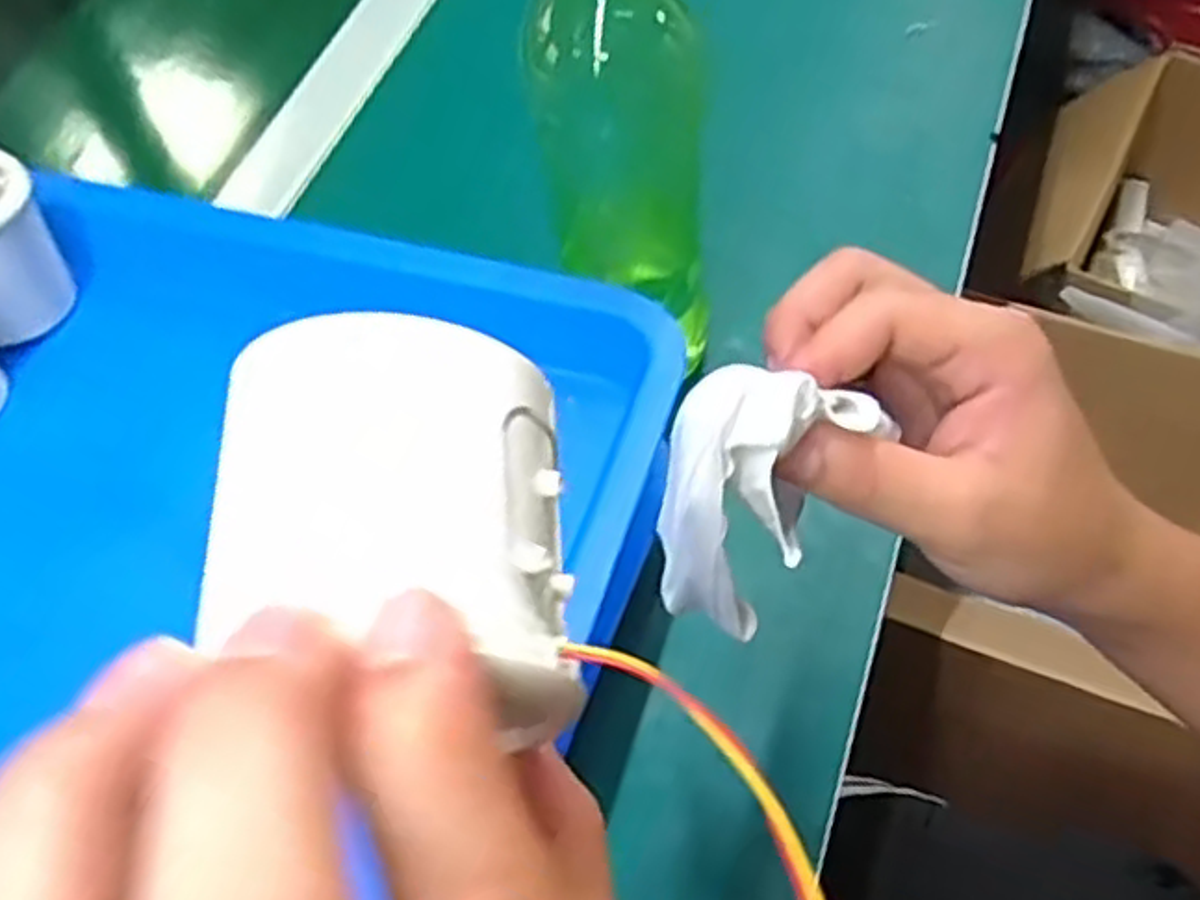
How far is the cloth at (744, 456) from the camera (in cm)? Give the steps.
Opposite edges: (831, 388), (670, 613)
Actual size ≈ 7.4 cm
Size in pixels = √((831 - 670)² + (613 - 388)²) = 277 px
Focal length ≈ 1070 px
Distance = focal length × actual size / size in pixels = 1070 × 7.4 / 277 = 28.6 cm
